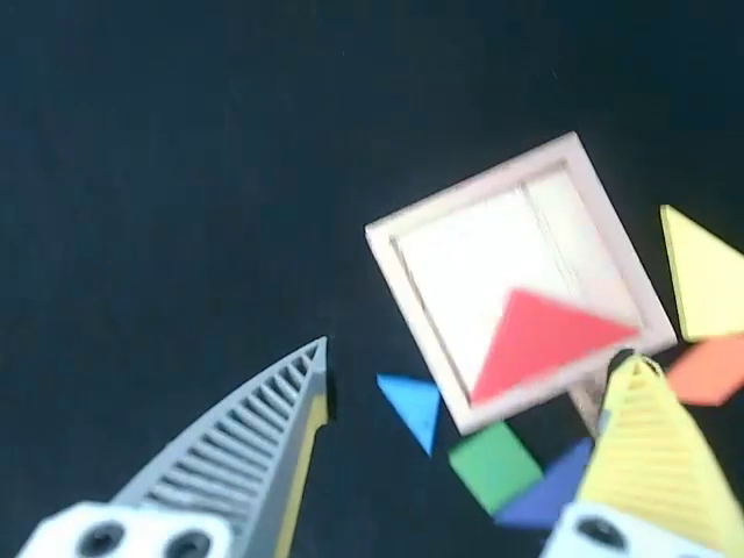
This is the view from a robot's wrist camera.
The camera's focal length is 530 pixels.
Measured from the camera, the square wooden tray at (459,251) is 28.3 cm away.
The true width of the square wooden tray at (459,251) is 12.1 cm.
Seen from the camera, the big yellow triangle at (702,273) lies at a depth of 27.5 cm.
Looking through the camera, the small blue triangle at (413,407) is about 28.1 cm away.
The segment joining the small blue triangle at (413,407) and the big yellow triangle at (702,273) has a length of 16.6 cm.
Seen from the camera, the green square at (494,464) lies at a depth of 27.5 cm.
